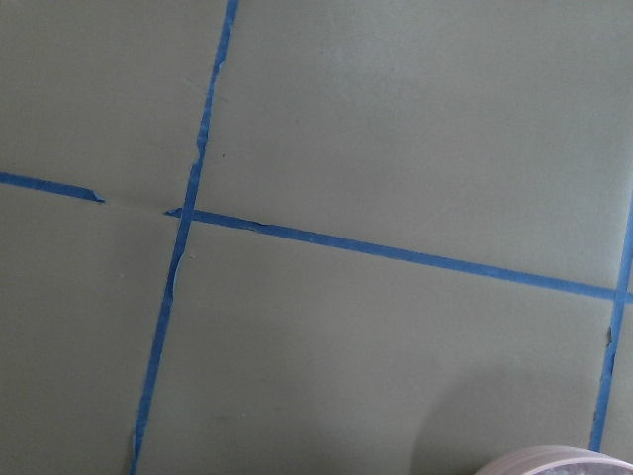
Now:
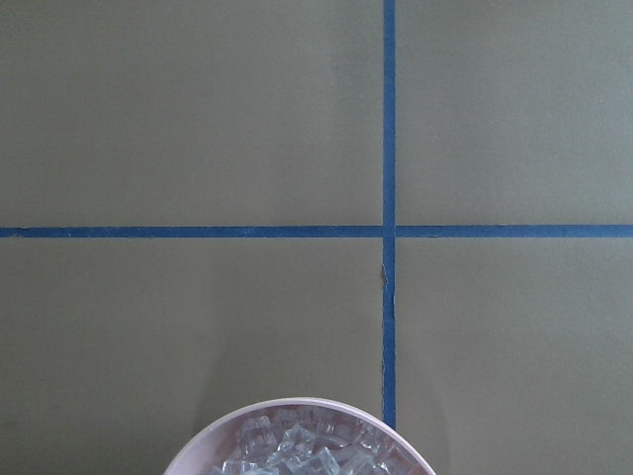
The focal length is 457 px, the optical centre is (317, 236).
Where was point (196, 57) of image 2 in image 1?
[465, 87]
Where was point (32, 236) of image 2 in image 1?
[268, 233]
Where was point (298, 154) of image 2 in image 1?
[550, 208]
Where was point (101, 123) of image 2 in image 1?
[357, 131]
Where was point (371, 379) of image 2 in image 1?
[583, 425]
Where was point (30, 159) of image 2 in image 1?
[274, 152]
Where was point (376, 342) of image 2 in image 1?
[593, 394]
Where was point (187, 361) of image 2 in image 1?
[416, 384]
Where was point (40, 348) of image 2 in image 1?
[265, 349]
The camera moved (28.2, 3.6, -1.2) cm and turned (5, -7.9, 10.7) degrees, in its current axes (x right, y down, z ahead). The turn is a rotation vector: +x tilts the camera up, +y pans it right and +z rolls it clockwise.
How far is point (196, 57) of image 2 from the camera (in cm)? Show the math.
Match in image 1: (465, 87)
Lens distortion: small
With the camera's turn undone = (465, 87) rotated by (-5, 7.9, -10.7) degrees = (505, 92)
Disparity in x = 505 − 196 = 309 px
Pixels from centre = 505 − 317 = 188 px
Depth = (focal length × move right − pixels from centre × move ahead) ÷ disparity = (457 × 28.2 − 188 × (-1.2)) ÷ 309 = (12887.4 − (-225.6)) ÷ 309 = 13113 ÷ 309 = 42.4 cm
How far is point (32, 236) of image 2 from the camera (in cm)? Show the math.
Match in image 1: (268, 233)
Lens distortion: small
With the camera's turn undone = (268, 233) rotated by (-5, 7.9, -10.7) degrees = (335, 276)
Disparity in x = 335 − 32 = 303 px
Pixels from centre = 335 − 317 = 18 px
Depth = (focal length × move right − pixels from centre × move ahead) ÷ disparity = (457 × 28.2 − 18 × (-1.2)) ÷ 303 = (12887.4 − (-21.6)) ÷ 303 = 12909 ÷ 303 = 42.6 cm
